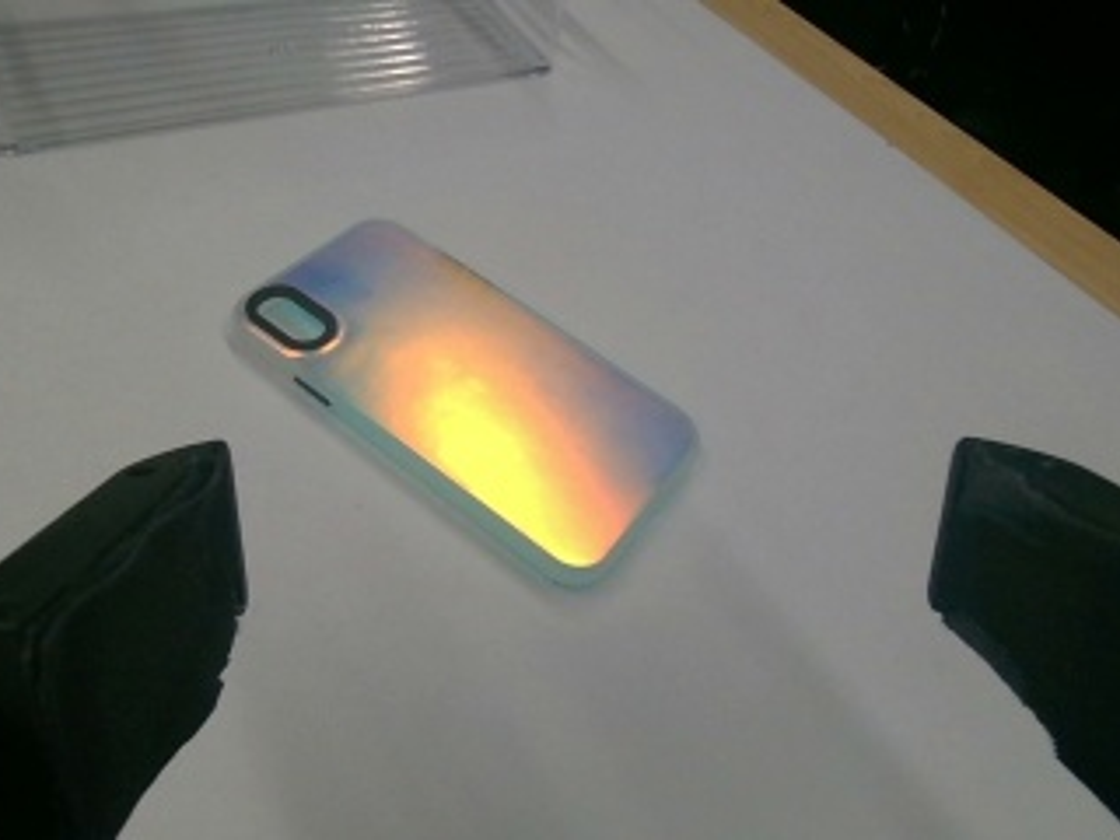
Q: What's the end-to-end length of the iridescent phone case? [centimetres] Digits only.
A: 14.4
